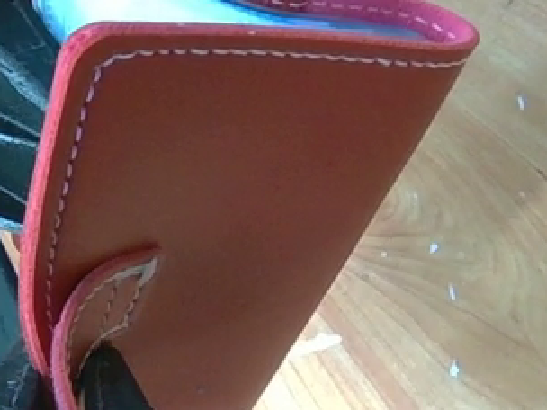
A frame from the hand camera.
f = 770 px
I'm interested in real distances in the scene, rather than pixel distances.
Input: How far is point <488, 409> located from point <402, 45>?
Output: 5.3 inches or so.
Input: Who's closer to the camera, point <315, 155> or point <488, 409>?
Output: Point <315, 155>, I think.
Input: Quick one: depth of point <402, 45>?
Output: About 4.6 inches from the camera.
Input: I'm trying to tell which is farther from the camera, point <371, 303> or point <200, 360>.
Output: It would be point <371, 303>.
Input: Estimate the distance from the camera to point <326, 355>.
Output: About 10.1 inches from the camera.
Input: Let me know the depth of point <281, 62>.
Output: 4.3 inches.
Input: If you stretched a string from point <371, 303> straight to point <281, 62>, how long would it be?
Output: roughly 5.9 inches
